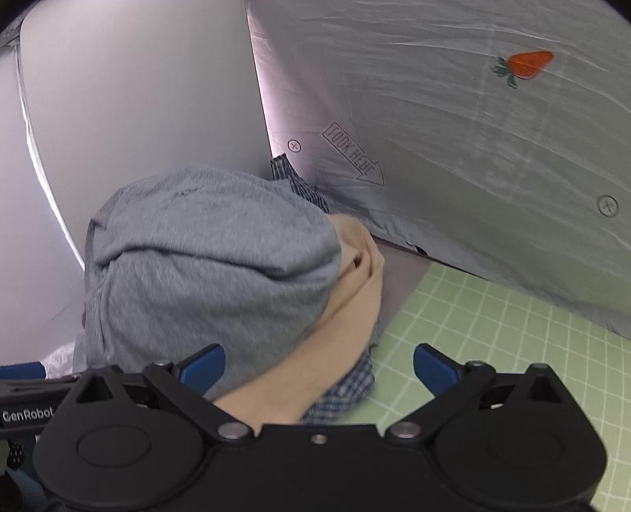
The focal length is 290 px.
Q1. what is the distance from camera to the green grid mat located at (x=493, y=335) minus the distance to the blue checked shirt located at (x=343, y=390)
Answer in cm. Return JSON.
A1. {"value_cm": 6.7}

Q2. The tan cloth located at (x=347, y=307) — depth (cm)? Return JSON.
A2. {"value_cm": 29.6}

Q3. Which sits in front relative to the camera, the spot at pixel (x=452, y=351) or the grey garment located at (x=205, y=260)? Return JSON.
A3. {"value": "grey garment located at (x=205, y=260)"}

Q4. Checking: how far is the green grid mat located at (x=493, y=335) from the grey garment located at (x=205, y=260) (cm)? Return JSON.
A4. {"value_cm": 34.7}

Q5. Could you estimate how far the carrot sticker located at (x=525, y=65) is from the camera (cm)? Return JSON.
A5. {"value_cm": 17.8}

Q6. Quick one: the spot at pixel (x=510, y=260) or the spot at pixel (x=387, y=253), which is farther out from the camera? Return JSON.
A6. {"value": "spot at pixel (x=387, y=253)"}

